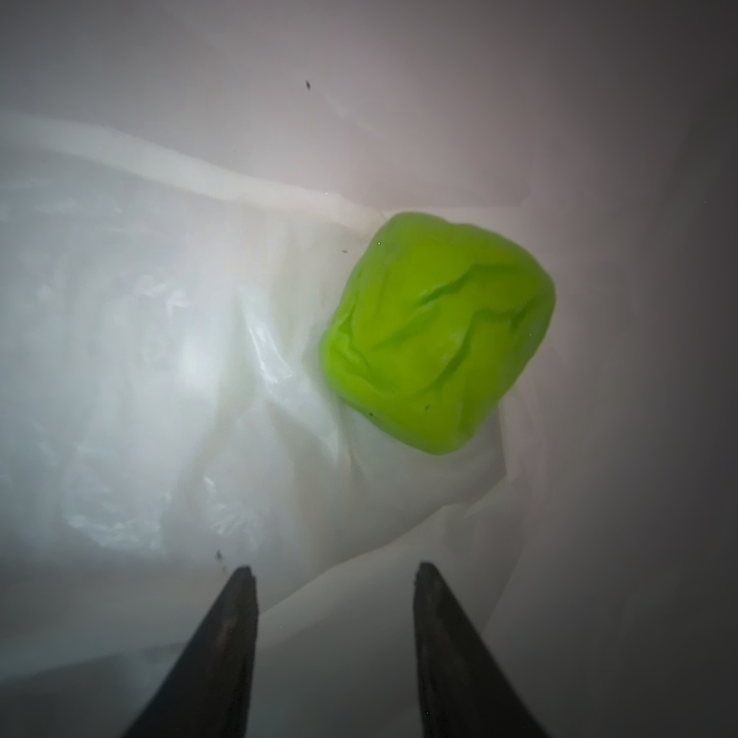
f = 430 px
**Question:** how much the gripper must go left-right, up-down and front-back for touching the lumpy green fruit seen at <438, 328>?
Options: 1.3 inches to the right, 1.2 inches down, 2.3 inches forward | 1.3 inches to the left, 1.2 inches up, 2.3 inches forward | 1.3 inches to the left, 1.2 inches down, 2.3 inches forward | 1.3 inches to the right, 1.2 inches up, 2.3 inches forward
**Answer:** 1.3 inches to the right, 1.2 inches up, 2.3 inches forward

